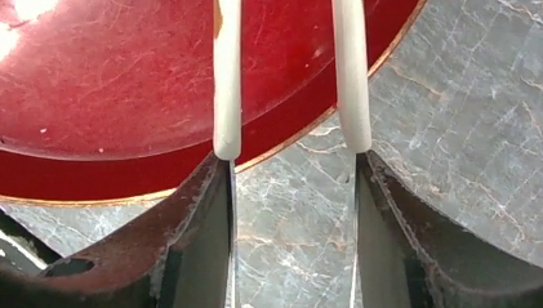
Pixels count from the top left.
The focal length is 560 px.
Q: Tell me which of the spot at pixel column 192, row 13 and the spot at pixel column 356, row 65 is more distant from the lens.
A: The spot at pixel column 192, row 13.
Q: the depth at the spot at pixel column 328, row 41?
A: 22.9 centimetres.
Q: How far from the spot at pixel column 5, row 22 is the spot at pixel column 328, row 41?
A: 13.1 centimetres.
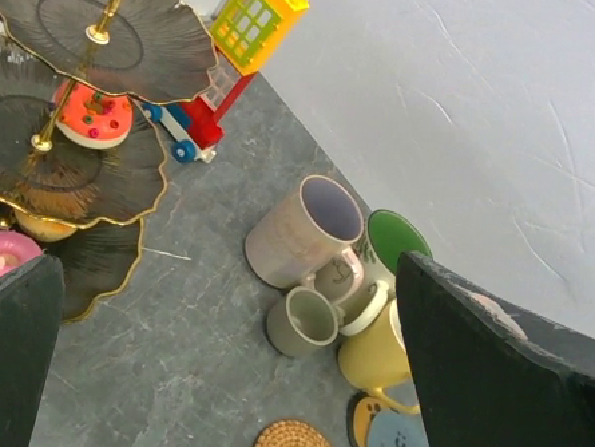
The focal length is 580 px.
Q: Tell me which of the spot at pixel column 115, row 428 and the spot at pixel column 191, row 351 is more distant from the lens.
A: The spot at pixel column 191, row 351.
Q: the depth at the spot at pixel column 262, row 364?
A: 61.3 centimetres.
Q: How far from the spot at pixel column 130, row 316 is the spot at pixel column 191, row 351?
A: 7.0 centimetres.
